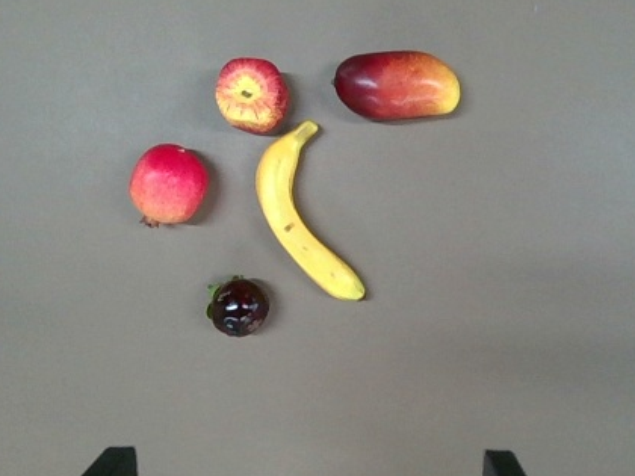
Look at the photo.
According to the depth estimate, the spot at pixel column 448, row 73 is 0.563 meters from the camera.
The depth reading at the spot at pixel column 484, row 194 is 0.607 meters.
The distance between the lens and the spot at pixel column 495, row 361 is 0.621 meters.
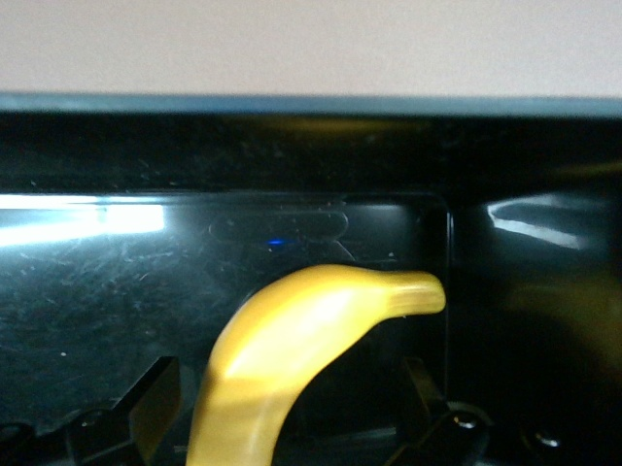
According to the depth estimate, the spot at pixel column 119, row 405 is 0.116 meters from the camera.
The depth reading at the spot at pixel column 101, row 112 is 0.063 meters.
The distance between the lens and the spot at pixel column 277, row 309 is 0.136 meters.
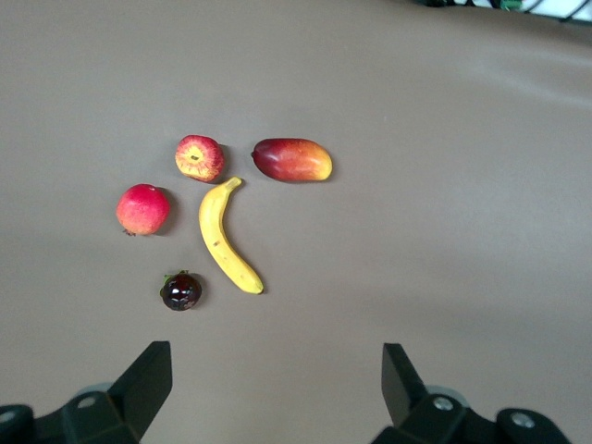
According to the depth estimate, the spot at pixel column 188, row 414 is 0.624 meters from the camera.
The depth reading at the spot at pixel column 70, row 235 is 0.619 meters.
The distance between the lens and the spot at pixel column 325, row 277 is 0.591 meters.
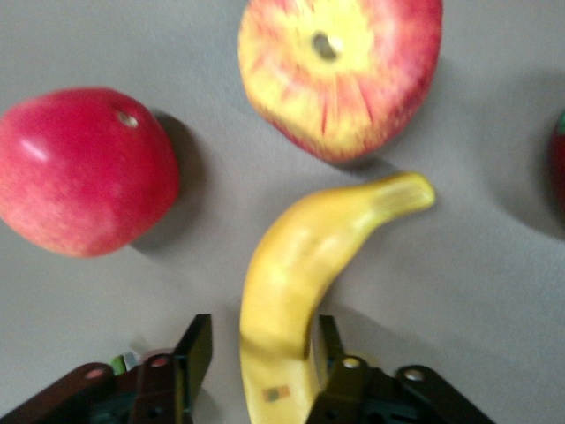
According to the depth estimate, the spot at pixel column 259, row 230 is 0.184 meters from the camera.
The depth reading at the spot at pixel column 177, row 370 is 0.113 meters.
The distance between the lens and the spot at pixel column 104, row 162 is 0.135 meters.
